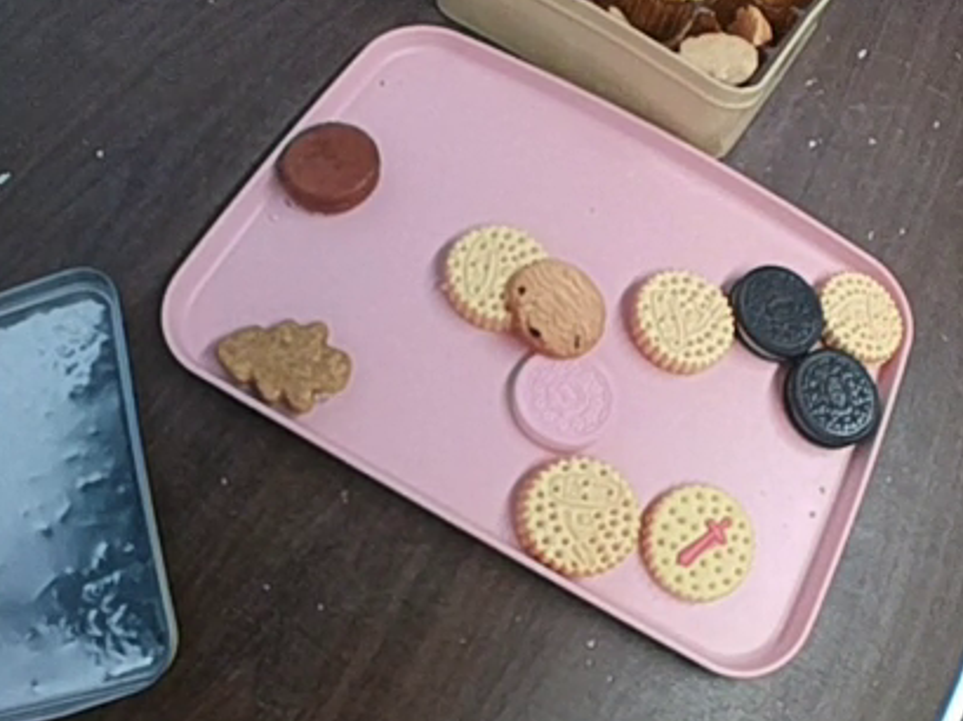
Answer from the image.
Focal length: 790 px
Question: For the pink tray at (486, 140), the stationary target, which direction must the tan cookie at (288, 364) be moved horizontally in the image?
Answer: Right.

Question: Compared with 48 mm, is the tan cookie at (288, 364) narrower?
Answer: Yes.

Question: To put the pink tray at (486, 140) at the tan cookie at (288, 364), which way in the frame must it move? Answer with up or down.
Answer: Down.

